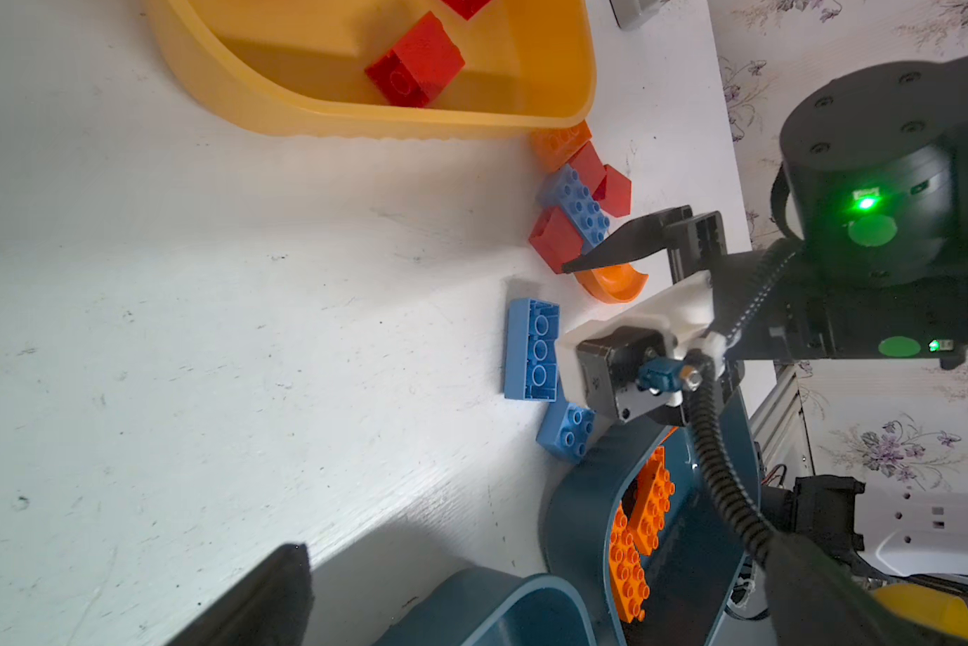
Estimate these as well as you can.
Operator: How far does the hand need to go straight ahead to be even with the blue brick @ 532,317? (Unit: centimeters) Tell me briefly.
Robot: Estimated 22.4 cm.
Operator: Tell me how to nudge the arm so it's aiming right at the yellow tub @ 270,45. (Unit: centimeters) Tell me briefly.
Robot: Roughly 13.1 cm left and 8.7 cm up.
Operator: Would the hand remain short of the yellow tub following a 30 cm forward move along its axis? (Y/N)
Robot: N
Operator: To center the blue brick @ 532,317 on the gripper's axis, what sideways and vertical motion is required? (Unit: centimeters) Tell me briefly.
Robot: Go 0.6 cm left and 7.0 cm down.
